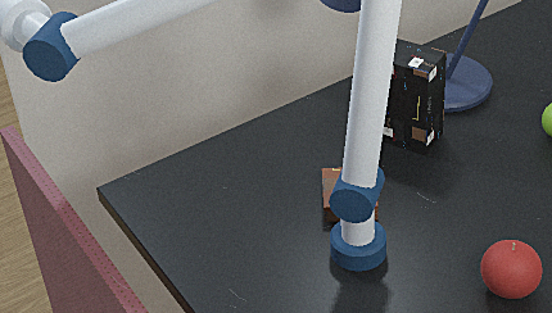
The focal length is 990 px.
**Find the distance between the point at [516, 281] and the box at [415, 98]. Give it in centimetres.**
33

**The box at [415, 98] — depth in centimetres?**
145

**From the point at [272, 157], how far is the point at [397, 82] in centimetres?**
23

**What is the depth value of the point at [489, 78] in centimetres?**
162

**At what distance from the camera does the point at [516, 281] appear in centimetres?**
123

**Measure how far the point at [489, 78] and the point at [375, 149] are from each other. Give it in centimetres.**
48

